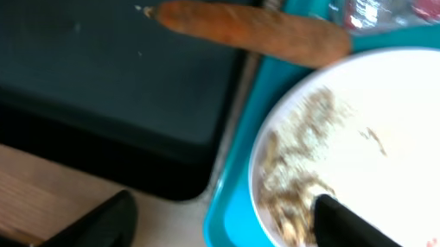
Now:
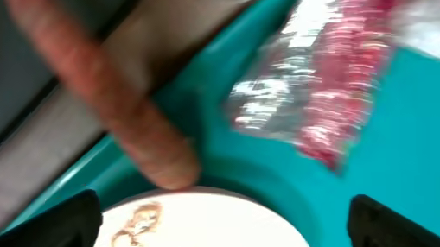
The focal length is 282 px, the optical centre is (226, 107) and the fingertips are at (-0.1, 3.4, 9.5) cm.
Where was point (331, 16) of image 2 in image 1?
out of view
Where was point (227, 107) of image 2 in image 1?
[337, 17]
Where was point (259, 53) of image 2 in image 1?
out of view
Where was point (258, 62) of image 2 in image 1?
out of view
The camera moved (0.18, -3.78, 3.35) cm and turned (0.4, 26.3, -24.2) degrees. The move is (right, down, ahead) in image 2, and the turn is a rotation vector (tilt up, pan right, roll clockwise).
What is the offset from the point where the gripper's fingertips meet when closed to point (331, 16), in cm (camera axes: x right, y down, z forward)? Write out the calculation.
Match in image 1: out of view, so can't triangulate
Depth by eye ≈ 13.2 cm
Right of the camera = (x − centre x) × depth / focal length = (331 − 226) × 13.2 / 282 = 4.9 cm
Down from the camera = (y − centre y) × depth / focal length = (16 − 107) × 13.2 / 282 = -4.3 cm
Offset = (right, down, depth) − fingertips = (4.9, -4.3, 13.2) − (-0.1, 3.4, 9.5) = (5.0, -7.7, 3.7) cm
Between the fingers? no
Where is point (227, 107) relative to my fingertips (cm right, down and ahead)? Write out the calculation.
Match in image 1: (337, 17)
Lens distortion: small
Without the rotation = (337, 17) rotated by (-0.4, -26.3, 24.2) degrees = (230, 50)
Shift in y = 50 − 107 = -57 px
Pixels from centre = 50 − 107 = -57 px
Depth = (focal length × move down − pixels from centre × move ahead) / shift = (282 × (-3.78) − (-57) × 3.35) / (-57) = (-1065.96 − (-190.95)) / (-57) = -875.01 / (-57) = 15.4 cm
Right of the camera = (x − centre x) × depth / focal length = (227 − 226) × 15.4 / 282 = 0.1 cm
Down from the camera = (y − centre y) × depth / focal length = (107 − 107) × 15.4 / 282 = 0.0 cm
Offset = (right, down, depth) − fingertips = (0.1, 0.0, 15.4) − (-0.1, 3.4, 9.5) = (0.2, -3.4, 5.9) cm
Between the fingers? no
